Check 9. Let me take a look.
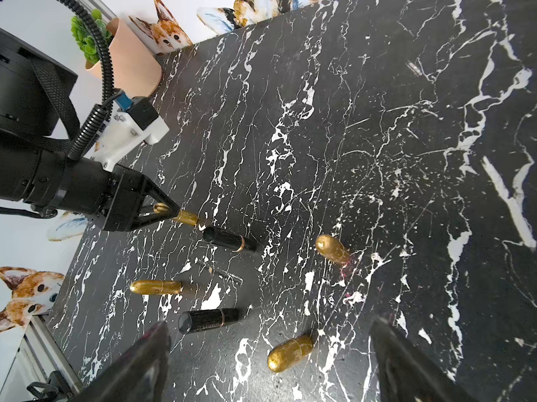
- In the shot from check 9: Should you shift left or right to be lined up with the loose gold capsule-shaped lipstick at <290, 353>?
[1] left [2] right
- 2
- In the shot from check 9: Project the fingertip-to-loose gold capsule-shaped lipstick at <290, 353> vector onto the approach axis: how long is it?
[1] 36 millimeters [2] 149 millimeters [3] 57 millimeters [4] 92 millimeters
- 3
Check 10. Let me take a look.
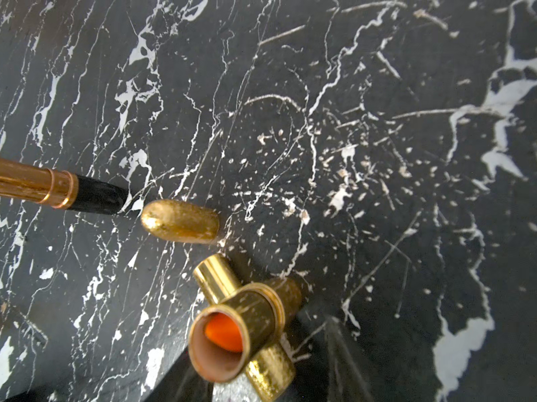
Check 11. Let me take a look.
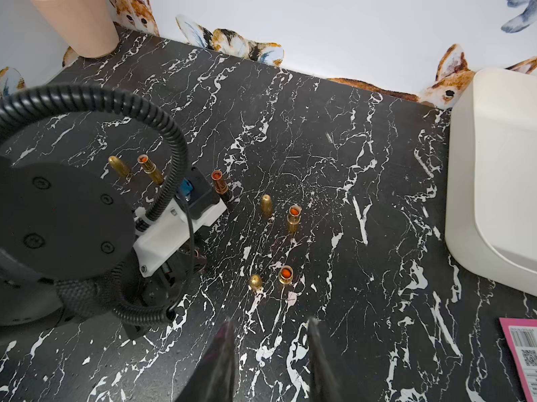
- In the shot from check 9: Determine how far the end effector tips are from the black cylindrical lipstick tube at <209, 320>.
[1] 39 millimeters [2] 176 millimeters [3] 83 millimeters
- 2
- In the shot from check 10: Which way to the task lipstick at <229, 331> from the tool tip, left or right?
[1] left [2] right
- 1
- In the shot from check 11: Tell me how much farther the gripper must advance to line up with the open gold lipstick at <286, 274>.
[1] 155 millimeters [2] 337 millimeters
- 1
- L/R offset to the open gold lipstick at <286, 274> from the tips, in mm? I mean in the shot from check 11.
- right 16 millimeters
